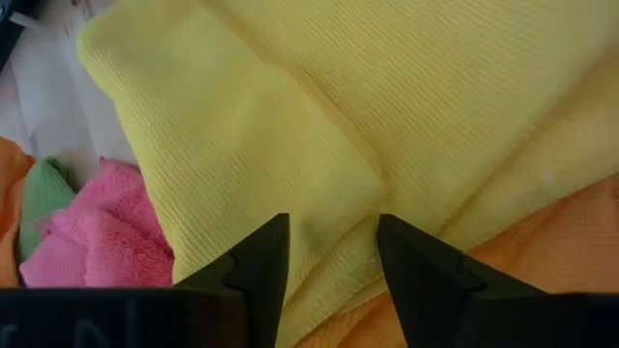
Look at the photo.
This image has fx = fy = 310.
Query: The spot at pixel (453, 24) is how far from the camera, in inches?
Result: Roughly 4.8 in from the viewpoint.
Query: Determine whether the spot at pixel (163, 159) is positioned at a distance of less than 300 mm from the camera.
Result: yes
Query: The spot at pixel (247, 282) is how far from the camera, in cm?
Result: Looks like 6.0 cm.
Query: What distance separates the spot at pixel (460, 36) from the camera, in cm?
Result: Depth: 11.9 cm.
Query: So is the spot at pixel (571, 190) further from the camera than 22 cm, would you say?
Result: no
